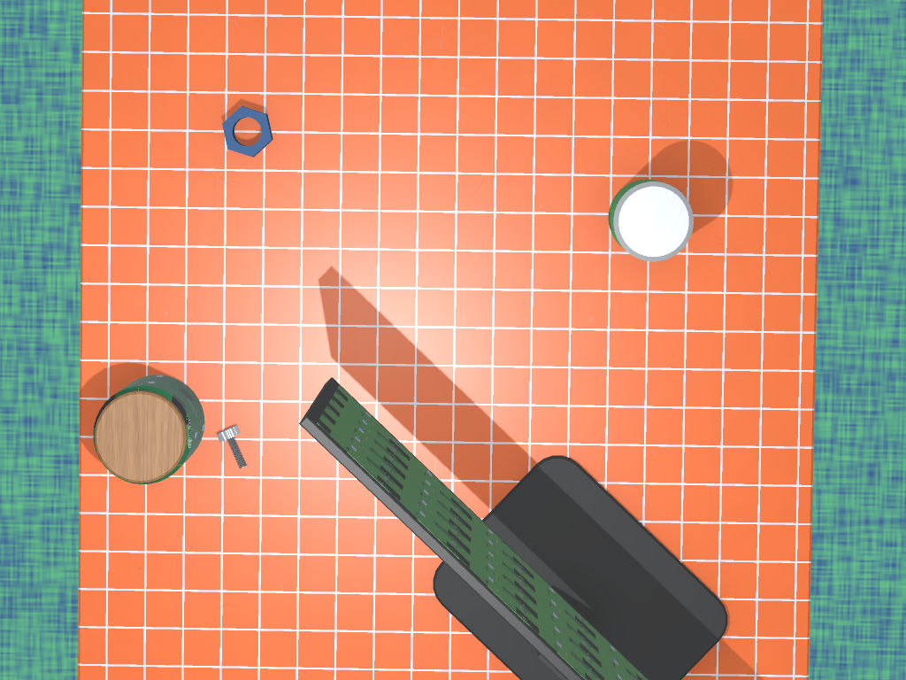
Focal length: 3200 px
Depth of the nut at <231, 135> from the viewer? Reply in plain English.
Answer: Depth: 2.74 metres.
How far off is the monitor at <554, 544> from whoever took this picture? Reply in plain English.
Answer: I'd say 2.77 metres.
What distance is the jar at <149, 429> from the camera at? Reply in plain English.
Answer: It's about 2.63 metres away.
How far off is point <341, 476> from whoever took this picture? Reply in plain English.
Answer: 2.78 metres or so.
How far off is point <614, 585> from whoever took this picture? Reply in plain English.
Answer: 2.77 metres or so.
